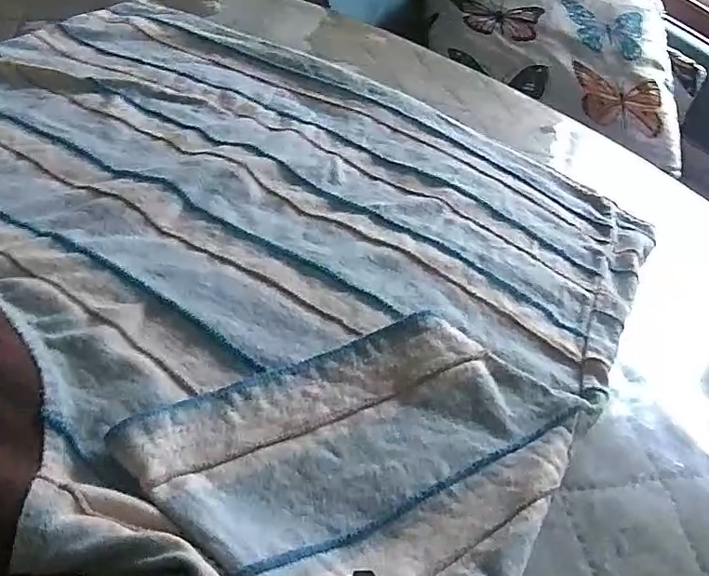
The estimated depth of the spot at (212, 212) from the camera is 30.1 centimeters.
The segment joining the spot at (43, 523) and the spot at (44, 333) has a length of 8.0 centimeters.
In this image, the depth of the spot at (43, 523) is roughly 14.8 centimeters.
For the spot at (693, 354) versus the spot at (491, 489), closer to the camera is the spot at (491, 489).
